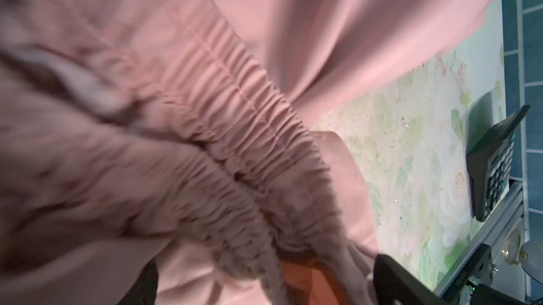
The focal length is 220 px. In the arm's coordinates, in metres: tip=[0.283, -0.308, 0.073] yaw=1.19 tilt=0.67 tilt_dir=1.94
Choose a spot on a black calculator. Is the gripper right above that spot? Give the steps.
Black calculator: at (496, 161)
Going straight down, the gripper lands at: (215, 214)
Offset right in the image ~ 0.411 m
Offset up in the image ~ 0.009 m
Image right, in the arm's axes = (cos(yaw), sin(yaw)) = (cos(1.19), sin(1.19)) = (0.372, 0.928)
Image up, in the arm's axes = (-sin(yaw), cos(yaw)) = (-0.928, 0.372)
Move = offset right * image right + offset up * image up = 0.411 * (0.372, 0.928) + 0.009 * (-0.928, 0.372) = (0.145, 0.385) m
Target = tip + move = (0.283, -0.308) + (0.145, 0.385) = (0.428, 0.077) m
Length of the move = sqrt(0.145**2 + 0.385**2) = 0.411 m
Lined up (within 0.02 m)? 0.411 >= 0.02, so no
